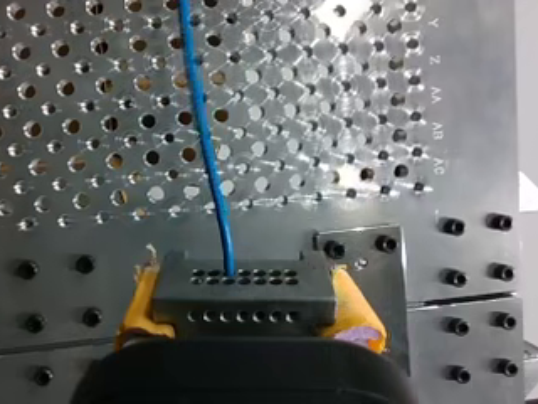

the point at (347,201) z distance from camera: 29.4 cm
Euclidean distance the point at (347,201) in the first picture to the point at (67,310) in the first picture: 16.9 cm
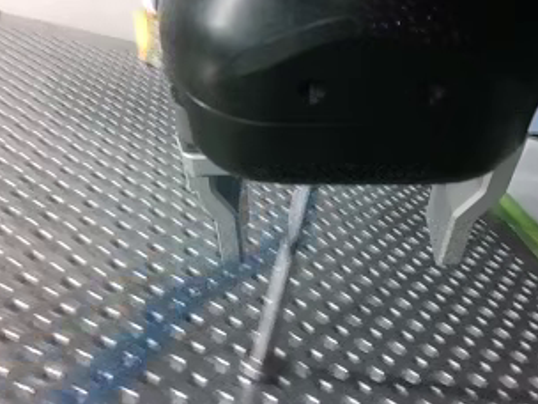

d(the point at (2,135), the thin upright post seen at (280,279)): 26.9 cm
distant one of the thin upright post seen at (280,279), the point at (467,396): The point at (467,396)
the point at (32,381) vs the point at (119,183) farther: The point at (119,183)
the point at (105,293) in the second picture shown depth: 27.4 cm
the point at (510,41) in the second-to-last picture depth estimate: 30.1 cm
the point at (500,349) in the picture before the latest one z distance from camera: 31.7 cm
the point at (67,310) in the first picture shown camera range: 27.3 cm
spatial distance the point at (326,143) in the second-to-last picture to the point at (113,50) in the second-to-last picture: 12.6 cm
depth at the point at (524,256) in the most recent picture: 43.1 cm
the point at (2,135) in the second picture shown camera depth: 39.6 cm
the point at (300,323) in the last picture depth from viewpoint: 28.8 cm
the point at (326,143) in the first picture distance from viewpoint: 29.1 cm
